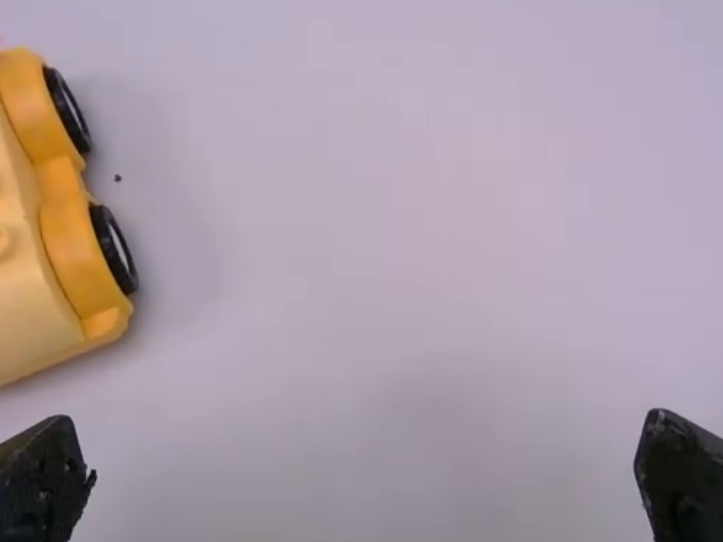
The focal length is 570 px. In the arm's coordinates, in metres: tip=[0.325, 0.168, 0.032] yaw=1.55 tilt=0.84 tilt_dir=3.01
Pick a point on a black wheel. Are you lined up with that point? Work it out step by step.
Black wheel: pixel (111, 238)
Spot straight below the gripper: (330, 453)
Offset right in the picture: about -0.060 m
Offset up in the picture: about 0.052 m
Picture right, in the arm's axes = (cos(yaw), sin(yaw)) = (cos(1.55), sin(1.55)) = (0.021, 1.000)
Picture up, in the arm's axes = (-sin(yaw), cos(yaw)) = (-1.000, 0.021)
Move = offset right * picture right + offset up * picture up = -0.060 * (0.021, 1.000) + 0.052 * (-1.000, 0.021) = (-0.053, -0.059) m
Target = tip + move = (0.325, 0.168) + (-0.053, -0.059) = (0.272, 0.109) m
Length of the move = sqrt((-0.053)^2 + (-0.059)^2) = 0.079 m
Lined up (within 0.02 m)? 0.079 >= 0.02, so no
